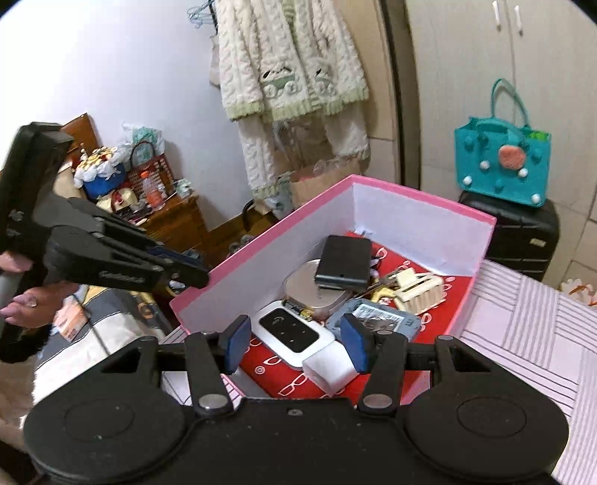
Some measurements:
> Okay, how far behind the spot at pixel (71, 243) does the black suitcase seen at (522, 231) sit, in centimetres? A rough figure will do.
Roughly 44 centimetres.
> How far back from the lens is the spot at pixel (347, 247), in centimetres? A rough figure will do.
Roughly 35 centimetres.
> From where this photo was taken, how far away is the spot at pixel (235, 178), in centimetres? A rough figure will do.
Roughly 160 centimetres.
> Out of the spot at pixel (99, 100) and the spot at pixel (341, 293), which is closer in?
The spot at pixel (341, 293).
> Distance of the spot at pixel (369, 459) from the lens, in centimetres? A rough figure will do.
Roughly 4 centimetres.
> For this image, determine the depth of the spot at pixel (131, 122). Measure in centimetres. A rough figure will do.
Roughly 109 centimetres.
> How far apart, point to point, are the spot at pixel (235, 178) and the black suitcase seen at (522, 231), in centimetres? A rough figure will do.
Roughly 148 centimetres.
